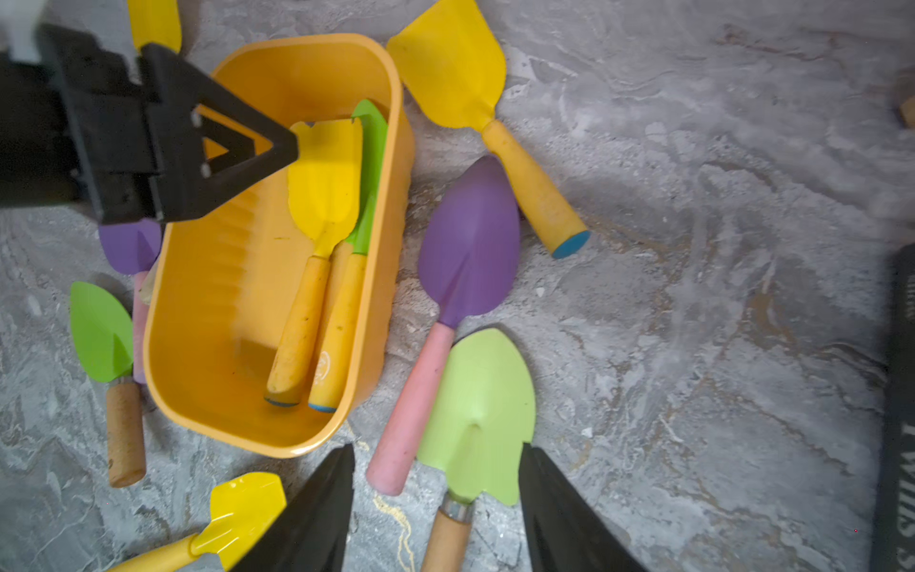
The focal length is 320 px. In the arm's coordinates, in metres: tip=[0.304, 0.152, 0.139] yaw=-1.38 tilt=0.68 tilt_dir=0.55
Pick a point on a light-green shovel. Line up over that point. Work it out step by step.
Light-green shovel: pixel (478, 411)
Where the gripper would land: (491, 396)
Error right in the image ≈ -0.010 m
Error up in the image ≈ -0.010 m
Image right, in the arm's axes = (cos(yaw), sin(yaw)) = (cos(-1.38), sin(-1.38)) = (0.190, -0.982)
Image up, in the arm's axes = (-sin(yaw), cos(yaw)) = (0.982, 0.190)
Move = error right × image right + error up × image up = -0.010 × (0.190, -0.982) + (-0.010) × (0.982, 0.190) = (-0.012, 0.008) m
Target = tip + move = (0.304, 0.152) + (-0.012, 0.008) = (0.292, 0.160) m
Length of the move = √((-0.012)² + 0.008²) = 0.014 m
Lined up already (within 0.02 m)? 0.014 < 0.02, so yes
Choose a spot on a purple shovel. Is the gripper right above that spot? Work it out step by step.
Purple shovel: pixel (471, 237)
Where the gripper would land: (491, 396)
Error right in the image ≈ -0.012 m
Error up in the image ≈ 0.101 m
Image right, in the arm's axes = (cos(yaw), sin(yaw)) = (cos(-1.38), sin(-1.38)) = (0.190, -0.982)
Image up, in the arm's axes = (-sin(yaw), cos(yaw)) = (0.982, 0.190)
Move = error right × image right + error up × image up = -0.012 × (0.190, -0.982) + 0.101 × (0.982, 0.190) = (0.097, 0.031) m
Target = tip + move = (0.304, 0.152) + (0.097, 0.031) = (0.401, 0.183) m
Length of the move = √(0.097² + 0.031²) = 0.102 m
Lined up (within 0.02 m)? 0.102 ≥ 0.02, so no
